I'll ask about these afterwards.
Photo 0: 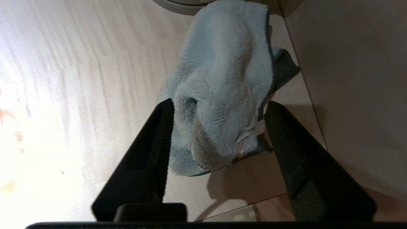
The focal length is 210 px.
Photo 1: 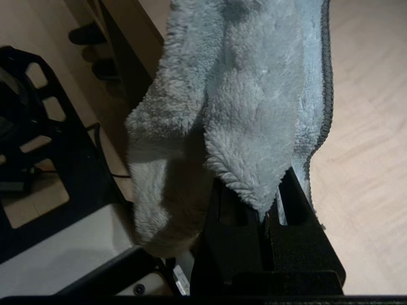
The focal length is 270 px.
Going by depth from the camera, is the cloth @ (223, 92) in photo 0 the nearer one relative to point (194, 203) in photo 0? Yes.
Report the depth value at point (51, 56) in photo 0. The camera is 23.4 cm from point (51, 56) in photo 0.
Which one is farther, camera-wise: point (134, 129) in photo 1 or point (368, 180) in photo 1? That's point (368, 180) in photo 1.
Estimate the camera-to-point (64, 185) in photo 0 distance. That's 22.4 cm.
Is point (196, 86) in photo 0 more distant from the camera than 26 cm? No.
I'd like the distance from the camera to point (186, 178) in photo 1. Its depth is about 12.3 cm.
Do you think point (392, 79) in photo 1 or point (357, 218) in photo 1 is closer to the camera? point (357, 218) in photo 1
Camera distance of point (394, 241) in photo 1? The depth is 29.4 cm.
